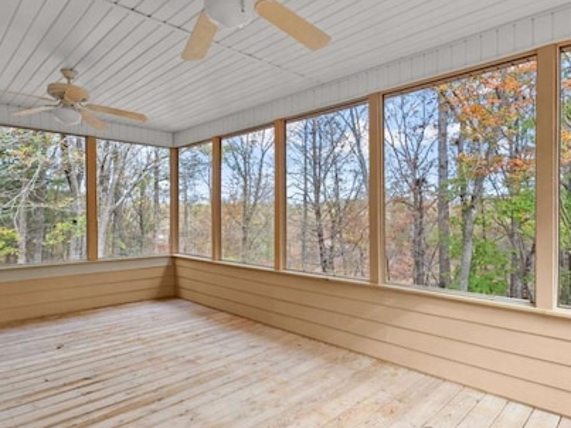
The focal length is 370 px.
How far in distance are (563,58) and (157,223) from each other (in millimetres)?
5651

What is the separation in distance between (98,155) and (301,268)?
3.56 meters

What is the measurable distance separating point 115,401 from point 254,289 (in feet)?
7.39

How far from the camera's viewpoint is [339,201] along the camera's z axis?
412cm

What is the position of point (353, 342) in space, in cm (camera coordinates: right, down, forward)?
(67, 127, 361)

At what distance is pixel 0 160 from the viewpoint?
4824 mm

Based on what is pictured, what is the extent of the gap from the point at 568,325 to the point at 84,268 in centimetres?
554

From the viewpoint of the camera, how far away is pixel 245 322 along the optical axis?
4632 millimetres

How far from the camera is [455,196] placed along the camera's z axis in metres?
3.16

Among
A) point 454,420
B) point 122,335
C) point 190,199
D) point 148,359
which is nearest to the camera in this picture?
point 454,420

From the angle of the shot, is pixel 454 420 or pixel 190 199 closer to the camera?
pixel 454 420

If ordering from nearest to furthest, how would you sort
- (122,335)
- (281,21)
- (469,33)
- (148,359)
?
1. (281,21)
2. (469,33)
3. (148,359)
4. (122,335)

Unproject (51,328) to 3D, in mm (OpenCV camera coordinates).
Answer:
(-2768, 1357, 4395)

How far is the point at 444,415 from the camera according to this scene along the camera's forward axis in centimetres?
244

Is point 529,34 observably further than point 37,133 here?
No

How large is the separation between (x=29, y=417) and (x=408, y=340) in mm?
2892

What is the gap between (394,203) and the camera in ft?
11.6

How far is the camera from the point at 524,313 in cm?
262

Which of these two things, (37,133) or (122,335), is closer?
(122,335)

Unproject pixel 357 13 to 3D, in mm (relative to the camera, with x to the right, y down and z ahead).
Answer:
(505, -1392, 2561)

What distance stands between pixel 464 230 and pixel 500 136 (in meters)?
0.80

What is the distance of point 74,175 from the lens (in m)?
5.33

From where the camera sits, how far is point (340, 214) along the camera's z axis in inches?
161
